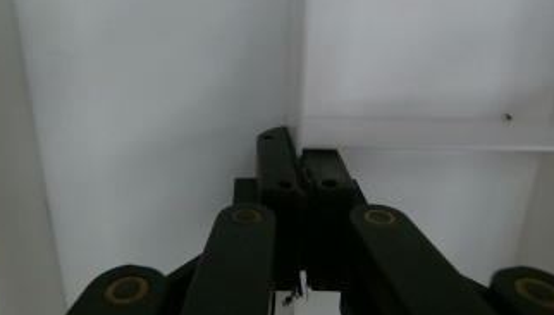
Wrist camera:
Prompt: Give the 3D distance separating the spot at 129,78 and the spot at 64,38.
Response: 2.0 cm

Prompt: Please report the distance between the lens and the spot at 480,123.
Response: 11.0 cm

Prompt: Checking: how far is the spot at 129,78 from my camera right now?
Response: 10.2 cm

